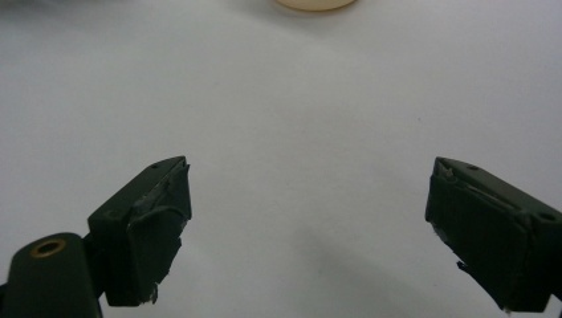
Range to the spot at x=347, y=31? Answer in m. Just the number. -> 0.237
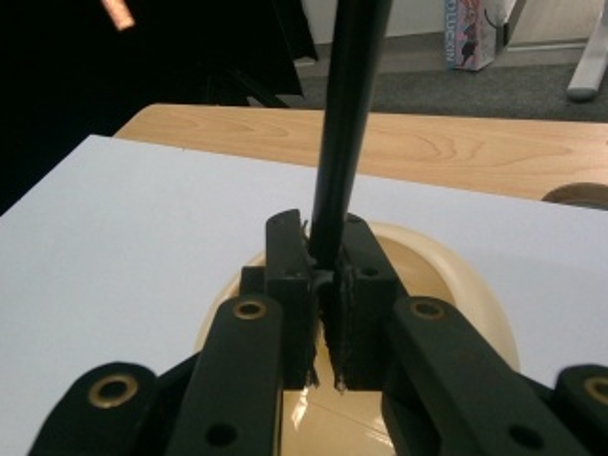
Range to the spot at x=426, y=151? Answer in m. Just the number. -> 0.336
